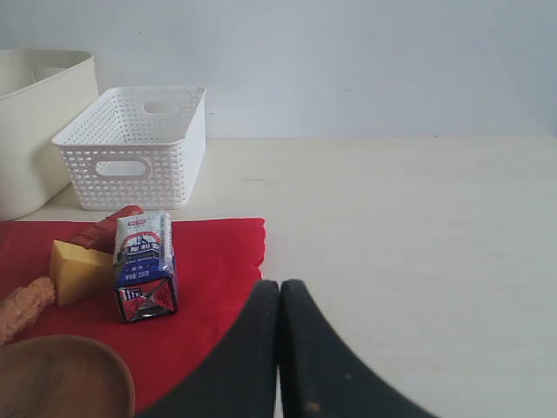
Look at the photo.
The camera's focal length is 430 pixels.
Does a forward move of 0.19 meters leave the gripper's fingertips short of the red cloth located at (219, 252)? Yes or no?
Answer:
yes
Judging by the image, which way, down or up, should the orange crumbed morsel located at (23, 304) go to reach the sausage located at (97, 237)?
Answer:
up
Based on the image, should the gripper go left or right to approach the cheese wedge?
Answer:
left
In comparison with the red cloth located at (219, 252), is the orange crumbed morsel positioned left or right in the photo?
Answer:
left
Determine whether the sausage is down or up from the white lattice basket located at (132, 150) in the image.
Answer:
down
